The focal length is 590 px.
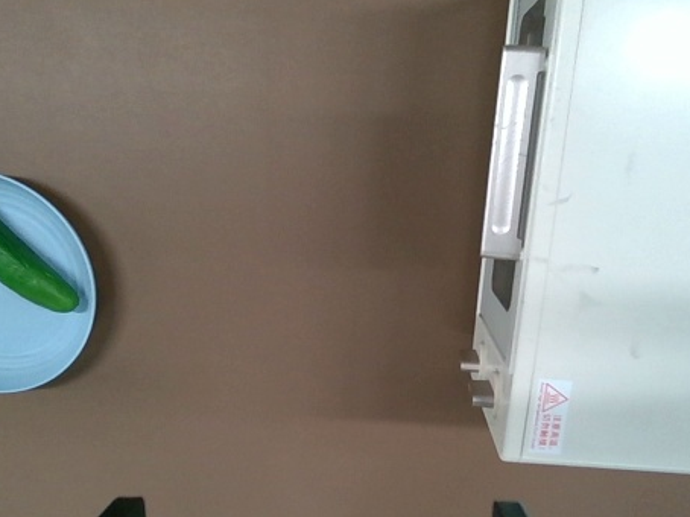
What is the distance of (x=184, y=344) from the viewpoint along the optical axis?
0.612 metres

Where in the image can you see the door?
[500, 291]

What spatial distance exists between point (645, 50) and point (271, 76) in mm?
329

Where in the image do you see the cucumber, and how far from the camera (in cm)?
(5, 251), 56.6 cm

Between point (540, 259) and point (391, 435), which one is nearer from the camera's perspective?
point (540, 259)

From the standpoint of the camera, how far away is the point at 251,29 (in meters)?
0.552

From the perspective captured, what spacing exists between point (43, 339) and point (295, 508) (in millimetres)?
325

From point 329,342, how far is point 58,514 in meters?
0.377

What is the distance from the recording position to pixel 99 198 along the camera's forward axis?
0.589 meters

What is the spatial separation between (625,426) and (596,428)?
20 mm

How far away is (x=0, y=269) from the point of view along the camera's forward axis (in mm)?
566

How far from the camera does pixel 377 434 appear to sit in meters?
0.618

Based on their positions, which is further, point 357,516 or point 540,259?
point 357,516

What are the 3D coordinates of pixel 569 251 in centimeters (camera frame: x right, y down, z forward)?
(14.2, -0.4, 36.7)

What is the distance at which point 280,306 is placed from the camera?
599mm

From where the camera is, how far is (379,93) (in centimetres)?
55.5

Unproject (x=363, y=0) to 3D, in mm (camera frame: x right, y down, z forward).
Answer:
(18, -231, 542)

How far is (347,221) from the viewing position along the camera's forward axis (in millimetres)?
579

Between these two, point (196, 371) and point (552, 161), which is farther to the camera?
point (196, 371)
